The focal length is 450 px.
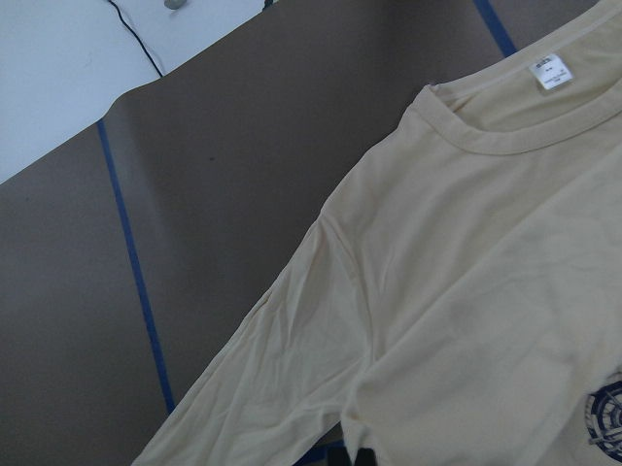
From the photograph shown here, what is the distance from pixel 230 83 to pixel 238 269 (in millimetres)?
187

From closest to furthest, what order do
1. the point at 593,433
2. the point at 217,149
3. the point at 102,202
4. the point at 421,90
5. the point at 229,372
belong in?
1. the point at 593,433
2. the point at 421,90
3. the point at 229,372
4. the point at 217,149
5. the point at 102,202

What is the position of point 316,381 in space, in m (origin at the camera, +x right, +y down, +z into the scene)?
(0.003, 0.125, 0.375)

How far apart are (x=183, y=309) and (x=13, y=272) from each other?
253mm

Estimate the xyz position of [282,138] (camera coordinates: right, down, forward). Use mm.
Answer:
(-28, -87, 419)

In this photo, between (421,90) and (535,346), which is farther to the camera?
(421,90)

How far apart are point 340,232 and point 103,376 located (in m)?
0.292

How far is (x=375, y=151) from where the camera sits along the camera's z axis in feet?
1.252

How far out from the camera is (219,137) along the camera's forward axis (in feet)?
1.465

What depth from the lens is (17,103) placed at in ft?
2.401

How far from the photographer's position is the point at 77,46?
697 mm

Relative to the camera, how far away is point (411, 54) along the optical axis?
382 mm

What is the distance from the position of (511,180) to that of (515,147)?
0.026 metres

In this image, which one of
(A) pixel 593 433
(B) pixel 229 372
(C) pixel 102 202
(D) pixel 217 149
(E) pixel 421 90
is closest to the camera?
(A) pixel 593 433

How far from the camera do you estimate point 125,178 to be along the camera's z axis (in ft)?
1.593

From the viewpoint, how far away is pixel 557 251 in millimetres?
312

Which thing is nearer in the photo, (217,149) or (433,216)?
(433,216)

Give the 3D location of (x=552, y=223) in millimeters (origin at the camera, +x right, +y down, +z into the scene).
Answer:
(168, -6, 315)

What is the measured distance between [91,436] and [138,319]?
129 millimetres

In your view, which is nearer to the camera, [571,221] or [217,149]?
[571,221]

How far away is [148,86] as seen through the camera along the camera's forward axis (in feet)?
1.608

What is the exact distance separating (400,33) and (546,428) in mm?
325

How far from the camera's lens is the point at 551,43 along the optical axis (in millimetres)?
340
